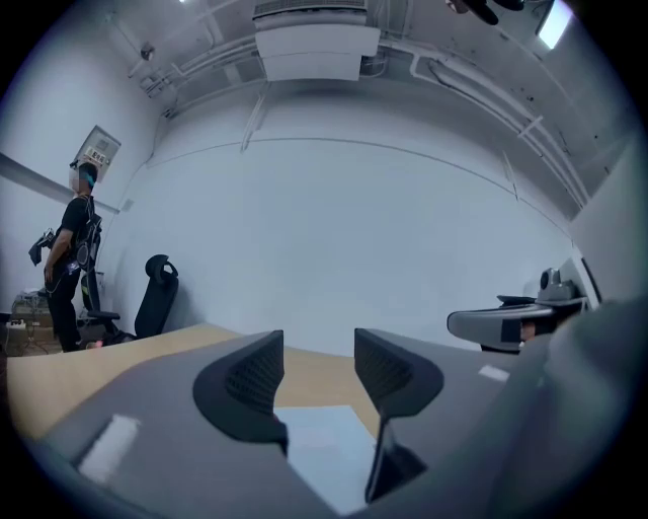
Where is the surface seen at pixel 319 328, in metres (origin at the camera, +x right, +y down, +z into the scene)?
(-0.010, 0.379, 0.762)

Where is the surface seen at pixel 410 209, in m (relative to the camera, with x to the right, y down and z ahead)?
(0.553, -0.298, 0.845)

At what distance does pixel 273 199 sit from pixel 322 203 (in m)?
0.306

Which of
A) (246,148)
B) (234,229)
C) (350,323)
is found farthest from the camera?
(246,148)

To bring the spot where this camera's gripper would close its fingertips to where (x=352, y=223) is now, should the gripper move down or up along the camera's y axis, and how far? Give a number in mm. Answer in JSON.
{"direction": "up", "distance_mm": 246}

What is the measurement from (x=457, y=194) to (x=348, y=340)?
1244 mm

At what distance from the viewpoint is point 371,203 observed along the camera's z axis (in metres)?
0.862

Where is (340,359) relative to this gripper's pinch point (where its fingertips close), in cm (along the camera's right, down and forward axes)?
(8.9, 46.0, 57.1)

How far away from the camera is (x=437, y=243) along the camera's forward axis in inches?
31.52

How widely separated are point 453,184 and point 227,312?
1773mm

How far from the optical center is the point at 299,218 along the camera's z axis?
0.866 m

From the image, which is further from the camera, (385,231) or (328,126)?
(328,126)

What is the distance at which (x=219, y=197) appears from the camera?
92.6 centimetres

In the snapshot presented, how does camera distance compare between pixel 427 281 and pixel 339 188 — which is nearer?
pixel 427 281

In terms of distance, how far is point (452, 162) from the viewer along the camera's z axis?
89.5 cm

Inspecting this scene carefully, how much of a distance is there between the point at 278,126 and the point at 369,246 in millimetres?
1254

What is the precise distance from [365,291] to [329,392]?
1.645 ft

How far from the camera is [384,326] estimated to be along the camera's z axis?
74.4 cm

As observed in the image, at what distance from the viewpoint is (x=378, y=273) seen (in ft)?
2.606

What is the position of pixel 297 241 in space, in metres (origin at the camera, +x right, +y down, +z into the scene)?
(-0.135, -0.087, 0.844)

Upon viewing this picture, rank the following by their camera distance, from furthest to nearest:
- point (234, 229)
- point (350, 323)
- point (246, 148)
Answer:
1. point (246, 148)
2. point (234, 229)
3. point (350, 323)

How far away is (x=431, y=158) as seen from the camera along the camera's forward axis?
0.908 metres

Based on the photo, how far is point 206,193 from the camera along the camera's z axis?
94.2 cm

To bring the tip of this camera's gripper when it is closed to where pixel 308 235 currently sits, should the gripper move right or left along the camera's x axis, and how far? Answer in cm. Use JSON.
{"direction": "left", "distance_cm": 8.1}

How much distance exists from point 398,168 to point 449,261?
2.274ft

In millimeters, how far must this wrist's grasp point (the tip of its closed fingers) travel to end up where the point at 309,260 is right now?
718
